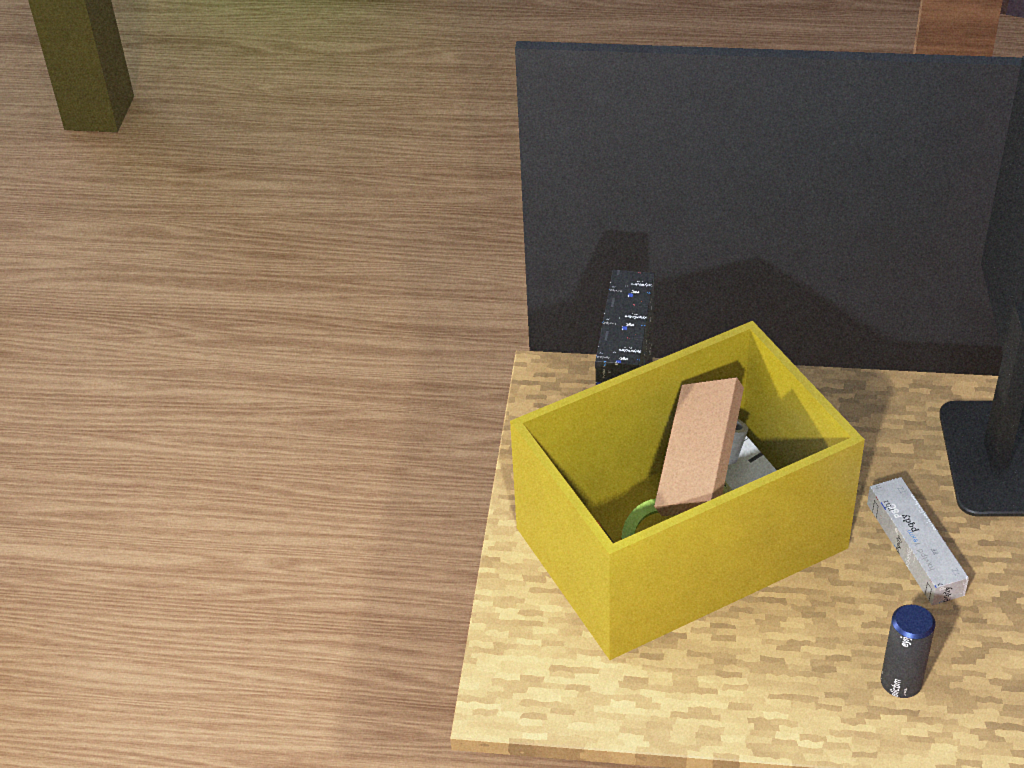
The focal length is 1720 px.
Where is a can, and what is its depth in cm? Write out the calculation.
Position in the image: (907, 650)
Endpoints: (886, 646), (928, 655)
Apparent size = √((928 - 886)² + (655 - 646)²) = 43 px
Physical size ≈ 5.2 cm
Depth = focal length · physical size / apparent size = 1720 · 5.2 / 43 = 208.0 cm
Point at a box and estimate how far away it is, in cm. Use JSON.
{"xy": [699, 445], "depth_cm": 226.7}
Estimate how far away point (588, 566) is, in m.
2.20
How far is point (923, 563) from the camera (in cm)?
230.3
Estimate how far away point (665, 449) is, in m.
2.46
